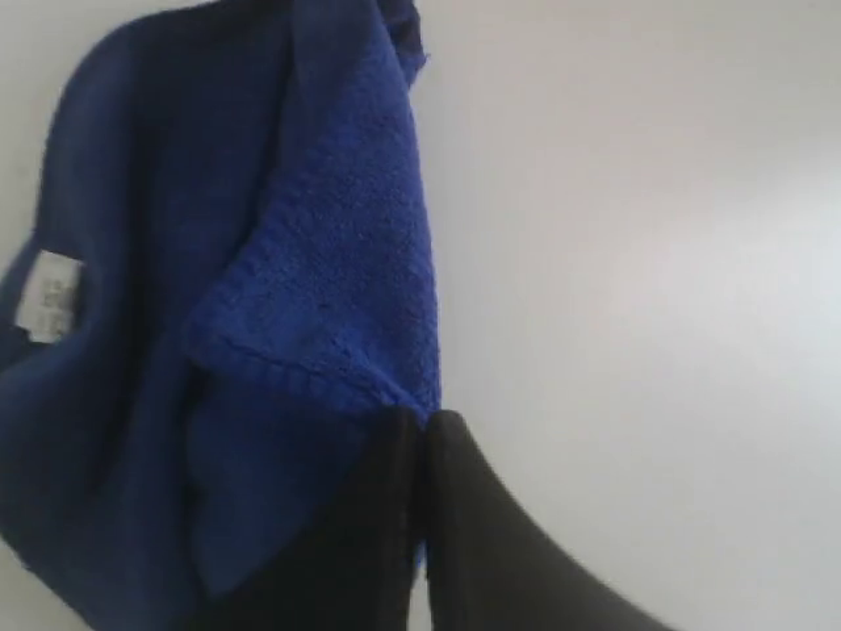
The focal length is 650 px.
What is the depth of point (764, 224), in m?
0.318
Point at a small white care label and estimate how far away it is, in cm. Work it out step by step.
Location: (45, 309)
Endpoints: (39, 342), (60, 255)
Apparent size = √((60 - 39)² + (342 - 255)²) = 89 px
Actual size ≈ 3.1 cm
Depth = focal length · actual size / apparent size = 650 · 3.1 / 89 = 22.6 cm
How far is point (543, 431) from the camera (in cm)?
27.8
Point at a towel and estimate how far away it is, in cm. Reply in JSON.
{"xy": [176, 207], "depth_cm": 23.6}
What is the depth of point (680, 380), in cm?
29.6
